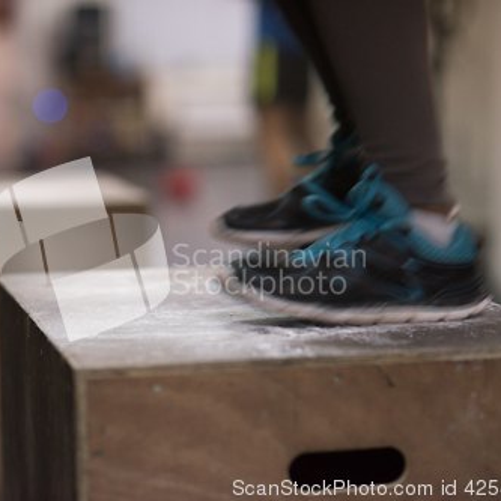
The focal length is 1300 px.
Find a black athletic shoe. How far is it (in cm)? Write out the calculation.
Position in the image: (369, 270)
Opposite edges: (221, 279), (474, 264)
Apparent size = √((474 − 221)² + (279 − 264)²) = 253 px
Real size ≈ 25.0 cm
Distance from the camera = focal length × real size / apparent size = 1300 × 25.0 / 253 = 128.5 cm
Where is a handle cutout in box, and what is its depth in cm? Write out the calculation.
Position in the image: (349, 467)
Opposite edges: (289, 470), (405, 464)
Apparent size = √((405 − 289)² + (470 − 464)²) = 116 px
Real size ≈ 12.1 cm
Distance from the camera = focal length × real size / apparent size = 1300 × 12.1 / 116 = 135.6 cm
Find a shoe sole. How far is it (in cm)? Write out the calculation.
Position in the image: (357, 313)
Opposite edges: (227, 292), (489, 304)
Apparent size = √((489 − 227)² + (304 − 292)²) = 262 px
Real size ≈ 25.7 cm
Distance from the camera = focal length × real size / apparent size = 1300 × 25.7 / 262 = 127.5 cm
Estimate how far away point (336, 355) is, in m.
1.156
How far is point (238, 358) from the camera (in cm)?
114.3
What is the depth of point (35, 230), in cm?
195.2
